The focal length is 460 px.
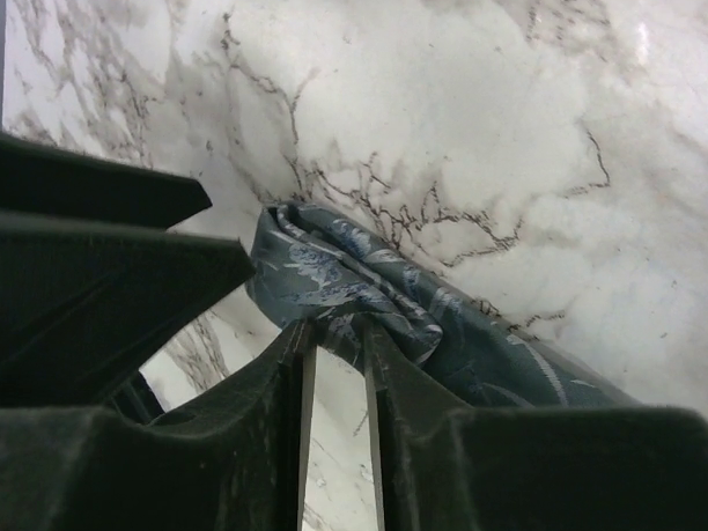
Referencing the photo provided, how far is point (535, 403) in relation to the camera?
0.12 metres

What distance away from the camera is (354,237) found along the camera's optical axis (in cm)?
15.6

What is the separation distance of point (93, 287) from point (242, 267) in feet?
0.13

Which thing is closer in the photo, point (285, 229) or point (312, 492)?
point (285, 229)

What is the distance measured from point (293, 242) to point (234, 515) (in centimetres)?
10.1

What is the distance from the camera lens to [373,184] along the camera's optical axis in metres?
0.15

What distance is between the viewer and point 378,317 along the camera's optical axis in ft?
0.46

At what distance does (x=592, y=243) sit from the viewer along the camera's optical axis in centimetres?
11.4

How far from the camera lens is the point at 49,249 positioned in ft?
0.35

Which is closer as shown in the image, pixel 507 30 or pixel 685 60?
pixel 685 60

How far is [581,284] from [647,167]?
3.2 centimetres

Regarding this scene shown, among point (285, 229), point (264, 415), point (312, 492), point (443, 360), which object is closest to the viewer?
point (264, 415)

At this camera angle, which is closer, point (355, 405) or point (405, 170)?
point (405, 170)

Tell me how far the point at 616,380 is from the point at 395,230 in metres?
0.08

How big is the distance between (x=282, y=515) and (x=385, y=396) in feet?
0.13

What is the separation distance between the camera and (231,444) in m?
0.06

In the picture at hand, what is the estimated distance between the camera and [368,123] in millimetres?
151

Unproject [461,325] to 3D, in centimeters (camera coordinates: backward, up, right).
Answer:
(-13.2, -1.8, 3.1)

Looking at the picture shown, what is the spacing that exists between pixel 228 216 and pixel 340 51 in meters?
0.09

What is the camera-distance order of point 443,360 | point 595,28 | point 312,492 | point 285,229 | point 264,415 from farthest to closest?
point 312,492
point 285,229
point 443,360
point 595,28
point 264,415

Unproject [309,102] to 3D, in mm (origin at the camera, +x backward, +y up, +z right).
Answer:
(-165, 59, -16)

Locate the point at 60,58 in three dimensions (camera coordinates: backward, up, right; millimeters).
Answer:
(-290, 133, -188)

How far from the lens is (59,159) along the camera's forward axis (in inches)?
6.40
